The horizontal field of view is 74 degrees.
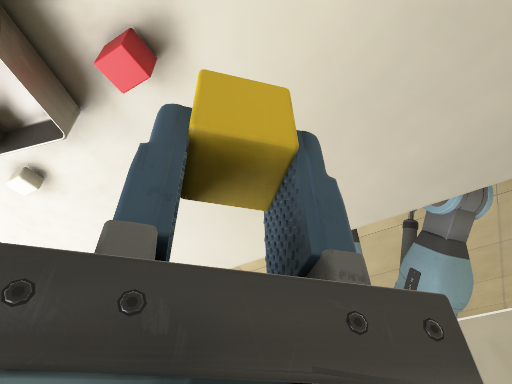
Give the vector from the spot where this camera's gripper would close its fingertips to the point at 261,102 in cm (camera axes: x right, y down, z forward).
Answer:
(1.1, -1.8, -1.2)

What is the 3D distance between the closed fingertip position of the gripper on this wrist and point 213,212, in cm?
37.6

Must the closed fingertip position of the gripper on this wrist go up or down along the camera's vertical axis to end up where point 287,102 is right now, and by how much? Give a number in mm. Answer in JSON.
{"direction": "up", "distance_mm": 19}

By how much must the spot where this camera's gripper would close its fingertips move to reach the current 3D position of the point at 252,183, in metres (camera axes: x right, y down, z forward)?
(0.008, 0.010, -0.011)

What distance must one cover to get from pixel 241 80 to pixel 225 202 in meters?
0.04

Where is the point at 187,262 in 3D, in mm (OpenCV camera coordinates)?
(-121, 124, 601)

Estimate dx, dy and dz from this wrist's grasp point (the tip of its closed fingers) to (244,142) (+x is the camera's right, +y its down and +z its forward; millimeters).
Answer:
(5, -2, -25)

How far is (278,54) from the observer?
326 millimetres

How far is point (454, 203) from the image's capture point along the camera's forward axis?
2.845ft

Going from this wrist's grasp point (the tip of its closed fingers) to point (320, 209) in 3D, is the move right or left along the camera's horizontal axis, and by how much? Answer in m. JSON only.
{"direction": "right", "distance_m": 0.027}

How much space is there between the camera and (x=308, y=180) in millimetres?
104

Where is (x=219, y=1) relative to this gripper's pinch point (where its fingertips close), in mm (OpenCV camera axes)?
(-22, -149, 160)

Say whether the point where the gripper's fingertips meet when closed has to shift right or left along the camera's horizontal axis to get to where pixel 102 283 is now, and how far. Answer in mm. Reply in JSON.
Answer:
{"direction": "left", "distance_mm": 18}

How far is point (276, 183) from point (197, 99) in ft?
0.13

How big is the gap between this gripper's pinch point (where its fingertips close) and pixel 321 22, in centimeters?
23.3

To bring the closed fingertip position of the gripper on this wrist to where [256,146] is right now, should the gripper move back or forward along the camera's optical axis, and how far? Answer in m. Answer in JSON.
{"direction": "back", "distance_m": 0.024}

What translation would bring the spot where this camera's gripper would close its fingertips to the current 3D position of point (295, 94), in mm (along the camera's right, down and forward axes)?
(50, -89, 228)

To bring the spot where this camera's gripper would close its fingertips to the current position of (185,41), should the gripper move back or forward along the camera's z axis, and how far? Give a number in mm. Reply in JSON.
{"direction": "forward", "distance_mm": 184}

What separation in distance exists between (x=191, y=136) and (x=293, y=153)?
32mm

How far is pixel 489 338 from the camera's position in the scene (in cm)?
267.4
